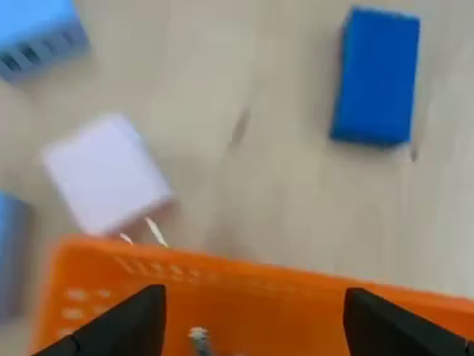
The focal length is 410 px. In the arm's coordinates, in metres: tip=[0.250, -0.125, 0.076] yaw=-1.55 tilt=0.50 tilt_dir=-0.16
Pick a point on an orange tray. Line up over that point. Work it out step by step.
Orange tray: pixel (311, 355)
Where the gripper would land: (221, 299)
Error right in the picture: about 0.041 m
Error up in the picture: about -0.026 m
Picture right, in the arm's axes = (cos(yaw), sin(yaw)) = (cos(-1.55), sin(-1.55)) = (0.021, -1.000)
Picture up, in the arm's axes = (-sin(yaw), cos(yaw)) = (1.000, 0.021)
Move = error right * picture right + error up * picture up = 0.041 * (0.021, -1.000) + (-0.026) * (1.000, 0.021) = (-0.025, -0.042) m
New position = tip + move = (0.250, -0.125) + (-0.025, -0.042) = (0.225, -0.167) m
Length of the move = sqrt((-0.025)^2 + (-0.042)^2) = 0.049 m
Lined up before the move (within 0.02 m)? 0.049 >= 0.02, so no
